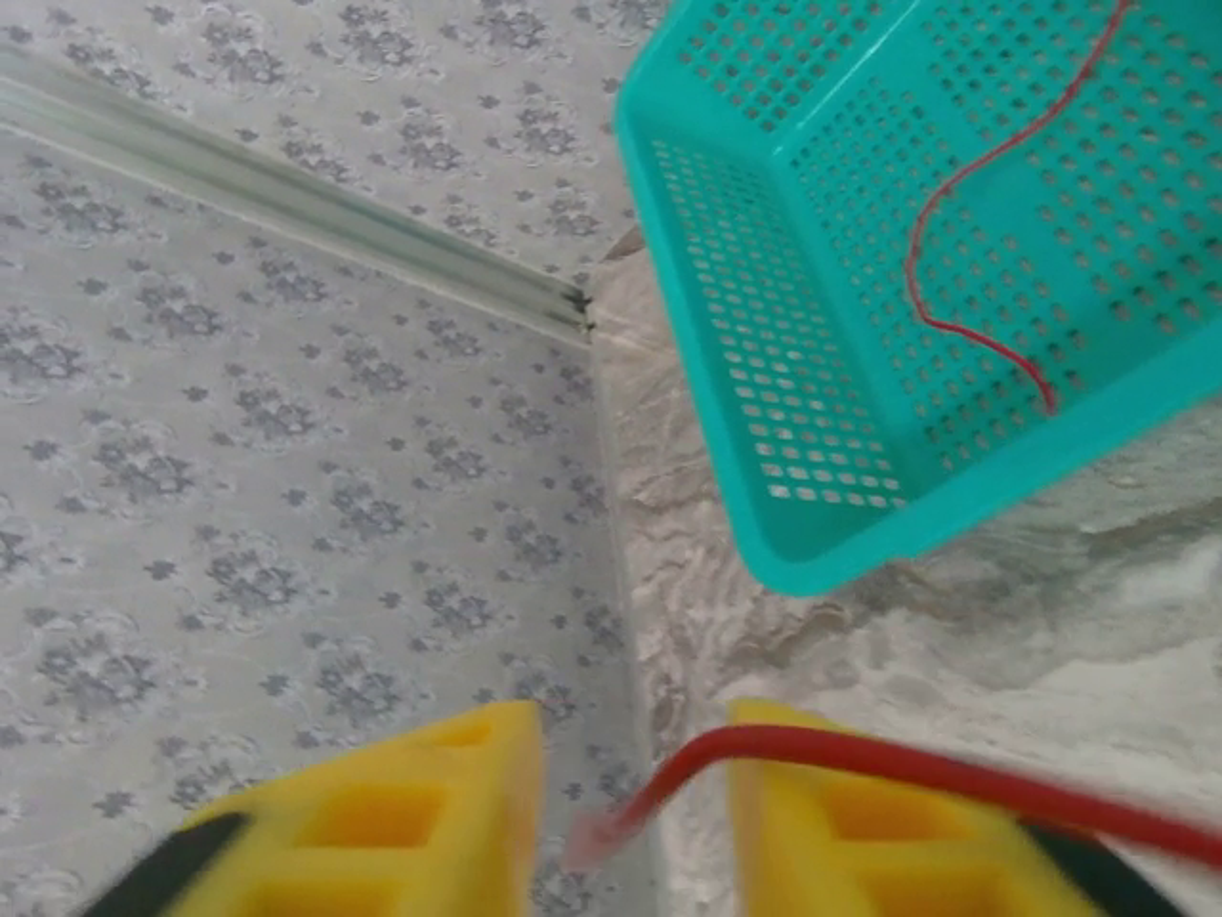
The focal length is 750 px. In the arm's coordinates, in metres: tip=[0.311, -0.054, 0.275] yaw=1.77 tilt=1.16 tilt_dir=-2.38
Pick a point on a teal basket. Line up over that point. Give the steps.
Teal basket: at (764, 383)
Going straight down, the gripper lands: right of the image
Gap right in the image: about -0.118 m
Gap up in the image: about 0.173 m
Image right, in the arm's axes = (cos(yaw), sin(yaw)) = (cos(1.77), sin(1.77)) = (-0.198, 0.980)
Image up, in the arm's axes = (-sin(yaw), cos(yaw)) = (-0.980, -0.198)
Move = gap right * image right + gap up * image up = -0.118 * (-0.198, 0.980) + 0.173 * (-0.980, -0.198) = (-0.146, -0.150) m
Target = tip + move = (0.311, -0.054) + (-0.146, -0.150) = (0.165, -0.204) m
Distance to move = sqrt((-0.146)^2 + (-0.150)^2) = 0.209 m
Lined up already (within 0.02 m)? 0.209 >= 0.02, so no
